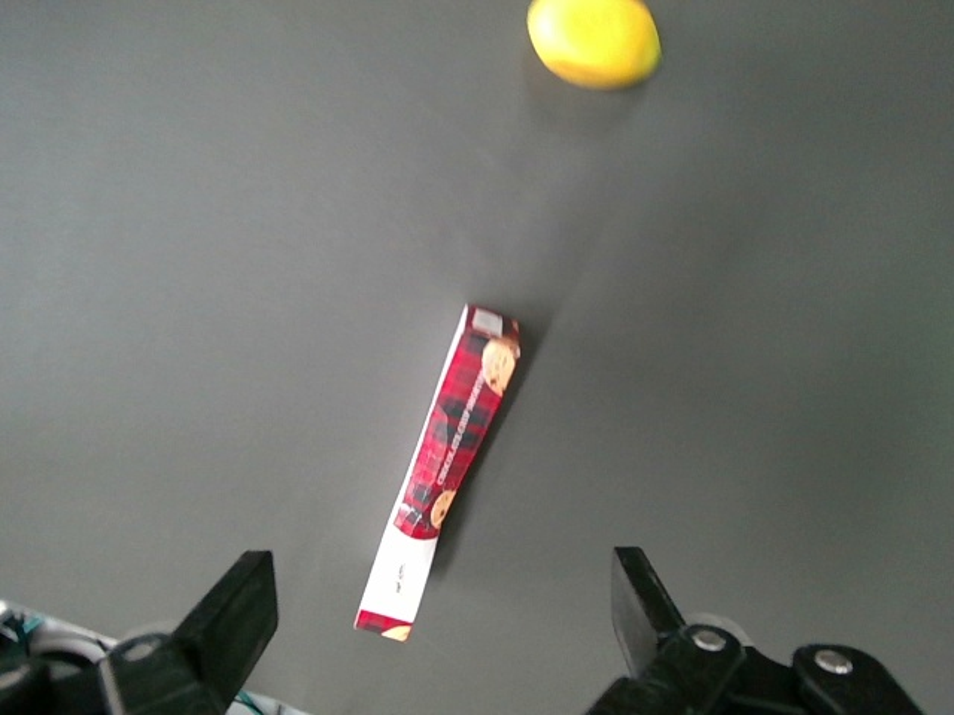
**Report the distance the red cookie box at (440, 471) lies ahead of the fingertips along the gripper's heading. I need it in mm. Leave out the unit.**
218

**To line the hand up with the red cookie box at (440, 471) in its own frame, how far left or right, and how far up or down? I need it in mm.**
14 to the left, 55 down

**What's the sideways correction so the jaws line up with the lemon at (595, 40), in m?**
0.084 to the right

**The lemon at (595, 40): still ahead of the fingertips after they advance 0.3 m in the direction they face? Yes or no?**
no

